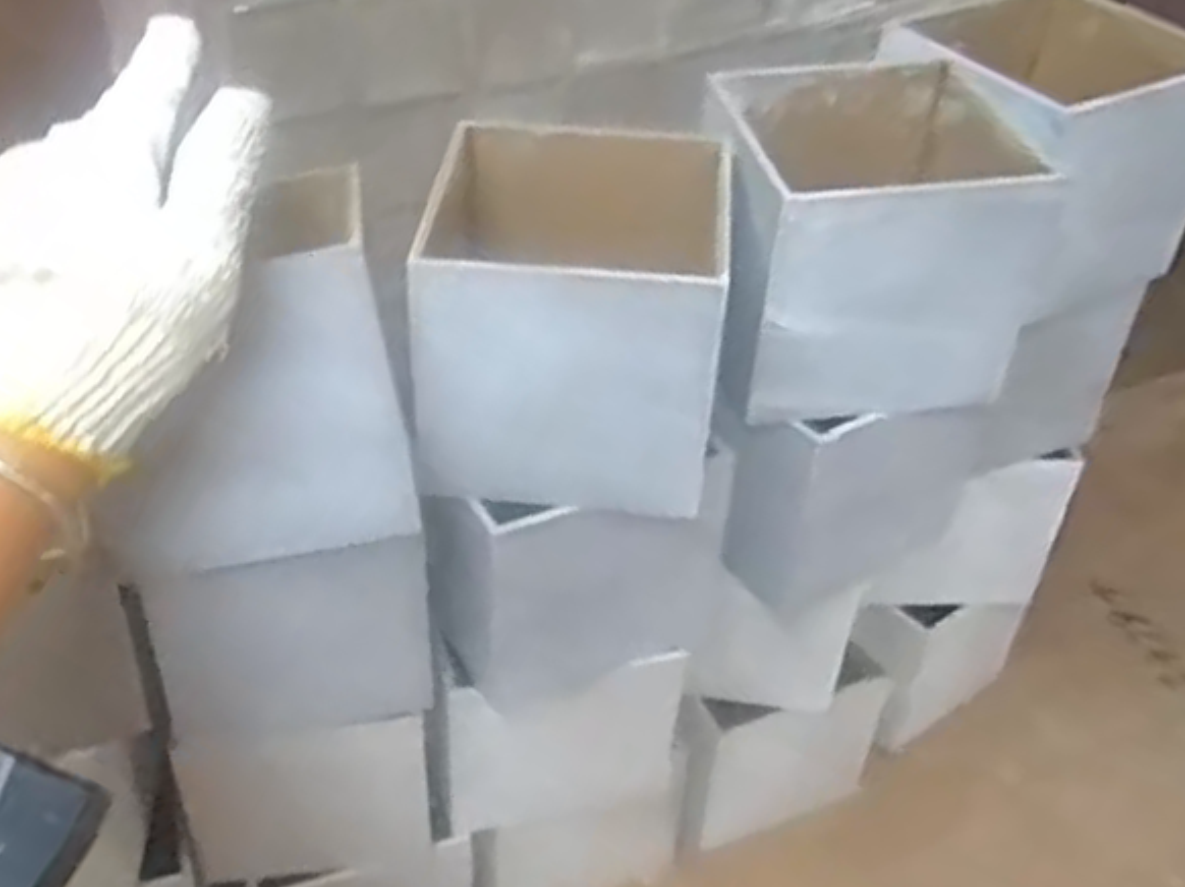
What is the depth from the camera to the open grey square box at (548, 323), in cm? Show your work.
Edges: (571, 127), (571, 509)
Real size across the line of sight ≈ 15.1 cm
Apparent size = 509 - 127 = 382 px
Focal length ≈ 1310 px
Distance = focal length · real size / apparent size = 1310 · 15.1 / 382 = 51.8 cm
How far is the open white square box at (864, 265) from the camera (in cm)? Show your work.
Edges: (874, 60), (874, 414)
Real size across the line of sight ≈ 15.2 cm
Apparent size = 414 - 60 = 354 px
Distance = focal length · real size / apparent size = 1310 · 15.2 / 354 = 56.2 cm
